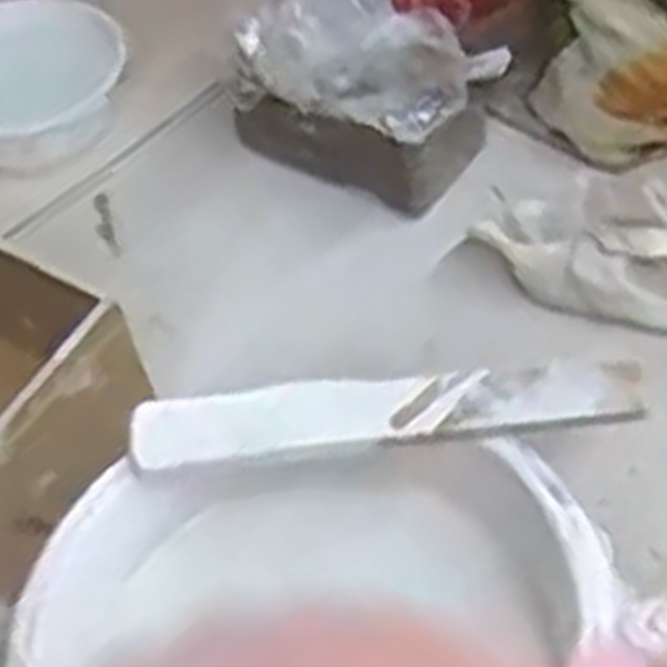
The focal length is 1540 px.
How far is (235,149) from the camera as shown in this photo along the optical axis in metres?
0.84

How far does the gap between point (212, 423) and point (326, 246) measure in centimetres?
21.6

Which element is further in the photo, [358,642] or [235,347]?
[235,347]

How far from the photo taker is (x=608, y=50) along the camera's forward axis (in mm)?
762

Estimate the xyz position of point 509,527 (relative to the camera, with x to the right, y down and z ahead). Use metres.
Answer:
(0.072, 0.079, 0.630)

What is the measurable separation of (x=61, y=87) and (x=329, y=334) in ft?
0.68

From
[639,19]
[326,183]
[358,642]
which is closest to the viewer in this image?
[358,642]

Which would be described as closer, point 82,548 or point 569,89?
point 82,548

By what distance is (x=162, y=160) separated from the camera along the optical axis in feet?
2.76

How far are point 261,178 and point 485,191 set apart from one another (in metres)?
0.12

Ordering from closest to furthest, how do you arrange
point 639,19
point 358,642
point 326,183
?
point 358,642
point 639,19
point 326,183

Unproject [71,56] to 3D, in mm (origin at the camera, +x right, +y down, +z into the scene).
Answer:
(-143, -152, 849)

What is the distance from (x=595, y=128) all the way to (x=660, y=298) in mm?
111

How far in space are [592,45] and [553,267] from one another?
11.8 cm

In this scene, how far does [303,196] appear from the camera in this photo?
32.51 inches

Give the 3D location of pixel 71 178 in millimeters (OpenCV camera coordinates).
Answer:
(-142, -84, 846)

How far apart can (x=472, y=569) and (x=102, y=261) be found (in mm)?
289

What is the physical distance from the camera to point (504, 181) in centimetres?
81.5

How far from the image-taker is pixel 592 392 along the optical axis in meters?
0.60

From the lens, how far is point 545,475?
59.6cm

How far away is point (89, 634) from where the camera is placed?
0.60 meters

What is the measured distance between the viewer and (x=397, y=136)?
29.66 inches

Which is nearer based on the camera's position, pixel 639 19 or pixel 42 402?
pixel 42 402
